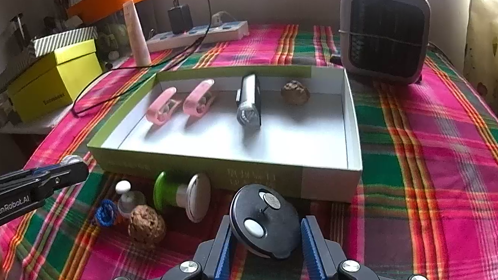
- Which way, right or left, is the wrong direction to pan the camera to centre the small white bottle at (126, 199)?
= right
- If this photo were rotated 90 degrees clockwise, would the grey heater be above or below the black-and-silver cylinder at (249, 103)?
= below
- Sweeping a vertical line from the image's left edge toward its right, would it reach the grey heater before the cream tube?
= no
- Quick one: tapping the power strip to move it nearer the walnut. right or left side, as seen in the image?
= left
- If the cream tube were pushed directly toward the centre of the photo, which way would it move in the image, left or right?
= right
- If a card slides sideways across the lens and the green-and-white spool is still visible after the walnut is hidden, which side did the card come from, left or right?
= right
